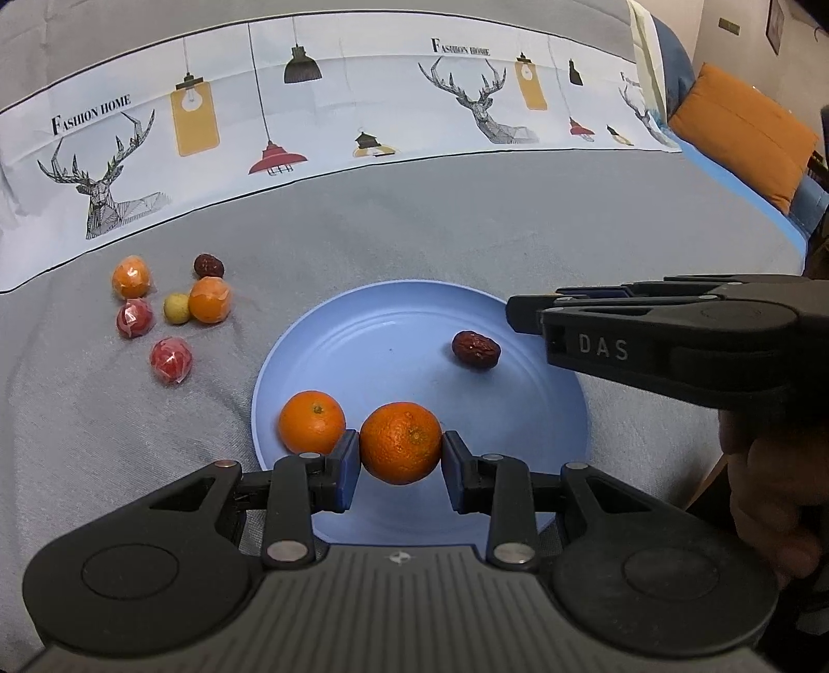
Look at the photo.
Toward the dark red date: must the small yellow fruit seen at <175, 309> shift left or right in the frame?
right
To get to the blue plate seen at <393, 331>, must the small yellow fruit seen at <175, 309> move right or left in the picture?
right
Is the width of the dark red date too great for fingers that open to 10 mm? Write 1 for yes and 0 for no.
1
